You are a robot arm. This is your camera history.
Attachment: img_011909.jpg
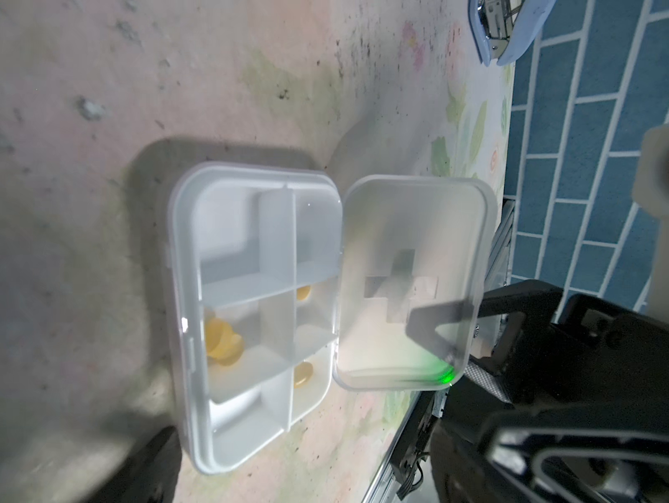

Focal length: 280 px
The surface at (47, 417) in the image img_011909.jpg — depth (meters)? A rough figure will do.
0.06 m.
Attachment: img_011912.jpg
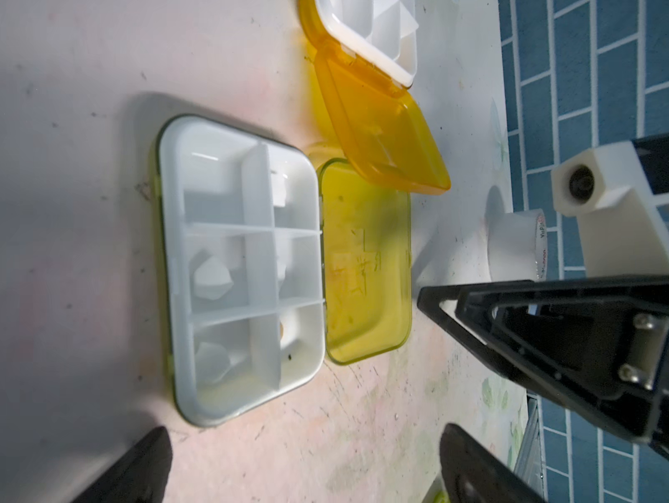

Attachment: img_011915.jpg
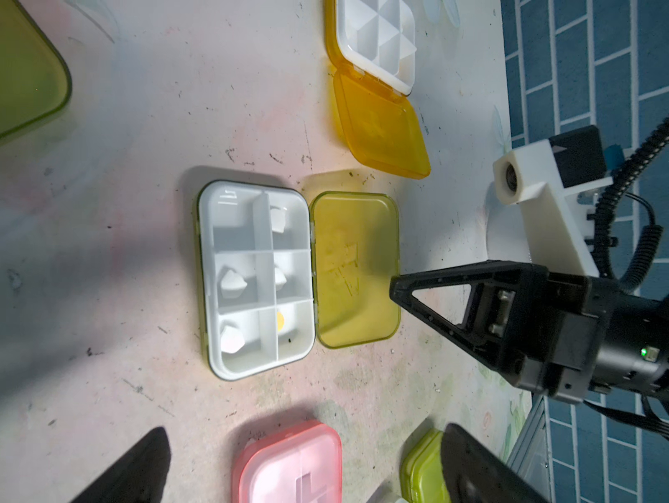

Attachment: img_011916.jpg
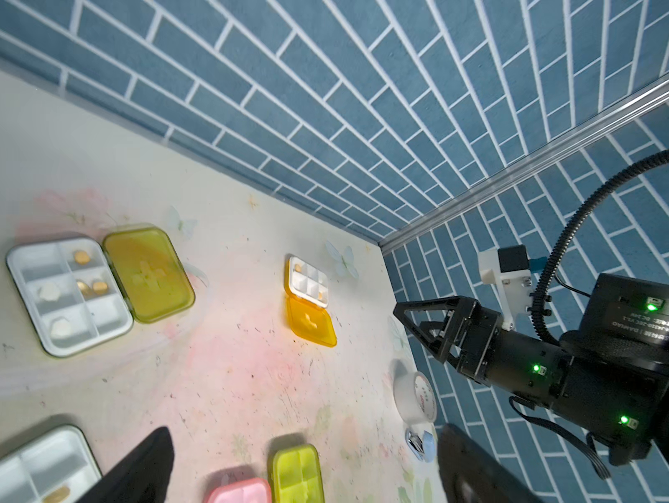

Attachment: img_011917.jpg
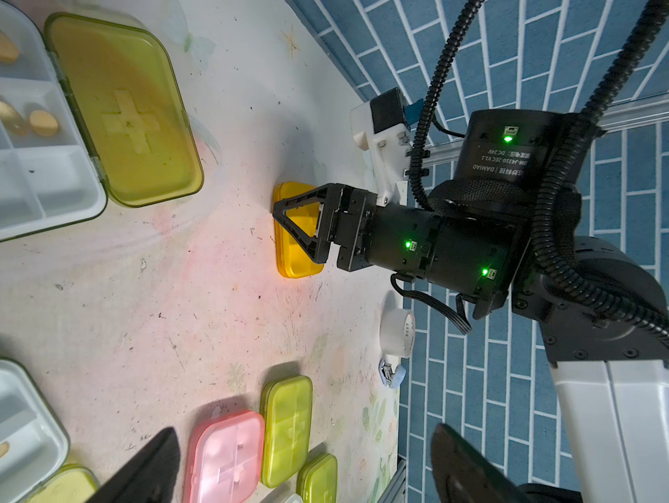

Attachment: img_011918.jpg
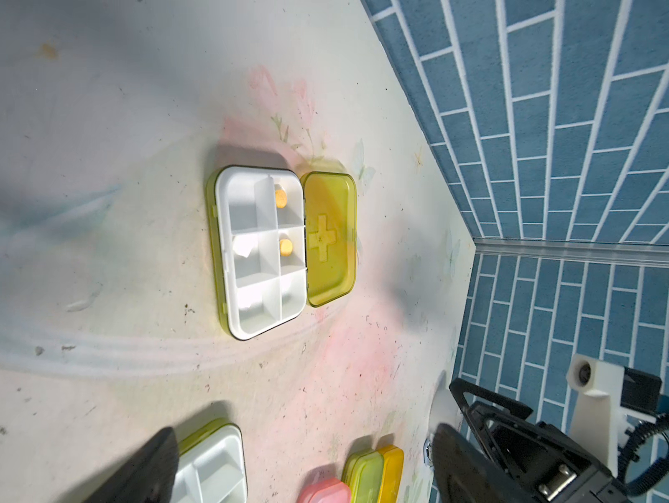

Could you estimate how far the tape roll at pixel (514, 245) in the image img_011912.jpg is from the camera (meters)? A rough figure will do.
0.35 m.
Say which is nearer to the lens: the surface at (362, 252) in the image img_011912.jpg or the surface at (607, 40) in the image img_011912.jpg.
The surface at (362, 252) in the image img_011912.jpg.
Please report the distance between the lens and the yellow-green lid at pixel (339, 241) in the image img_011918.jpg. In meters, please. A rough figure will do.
0.26 m.
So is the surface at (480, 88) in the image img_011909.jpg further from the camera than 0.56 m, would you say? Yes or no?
No.
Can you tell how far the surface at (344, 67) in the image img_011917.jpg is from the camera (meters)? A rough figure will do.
0.47 m.
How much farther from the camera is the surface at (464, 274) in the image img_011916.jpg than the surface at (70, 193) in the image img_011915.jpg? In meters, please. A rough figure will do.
0.64 m.
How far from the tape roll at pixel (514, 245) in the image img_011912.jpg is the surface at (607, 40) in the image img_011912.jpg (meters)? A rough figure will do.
0.30 m.
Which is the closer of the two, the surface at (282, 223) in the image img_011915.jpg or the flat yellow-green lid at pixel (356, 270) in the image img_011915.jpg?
The surface at (282, 223) in the image img_011915.jpg.
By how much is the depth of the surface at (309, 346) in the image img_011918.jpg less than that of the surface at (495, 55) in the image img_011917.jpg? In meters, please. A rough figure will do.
0.22 m.
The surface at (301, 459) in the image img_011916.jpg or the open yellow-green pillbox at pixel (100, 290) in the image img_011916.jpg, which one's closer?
The open yellow-green pillbox at pixel (100, 290) in the image img_011916.jpg.
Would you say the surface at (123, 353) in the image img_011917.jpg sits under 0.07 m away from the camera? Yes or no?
No.
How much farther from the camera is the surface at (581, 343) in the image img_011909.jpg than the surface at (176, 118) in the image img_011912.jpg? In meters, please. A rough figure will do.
0.06 m.
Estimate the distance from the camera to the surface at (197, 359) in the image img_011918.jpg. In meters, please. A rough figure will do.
0.16 m.
